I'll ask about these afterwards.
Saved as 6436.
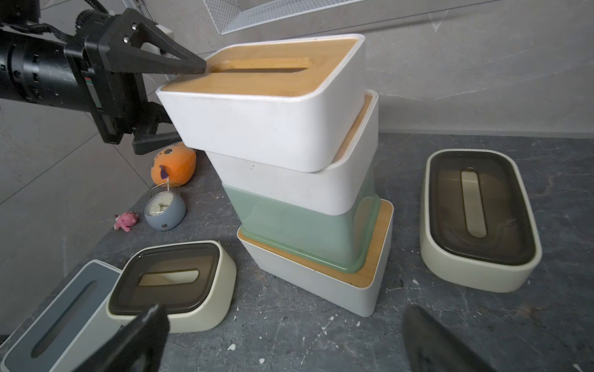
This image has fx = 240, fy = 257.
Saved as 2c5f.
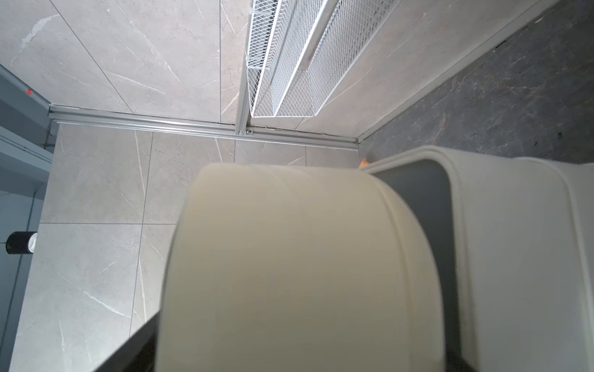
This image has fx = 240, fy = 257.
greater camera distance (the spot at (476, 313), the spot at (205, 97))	The spot at (205, 97).
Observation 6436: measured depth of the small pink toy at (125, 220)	58.7 centimeters.
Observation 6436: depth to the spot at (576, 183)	41.0 centimeters.
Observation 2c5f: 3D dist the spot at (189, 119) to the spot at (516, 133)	77.8 centimeters.
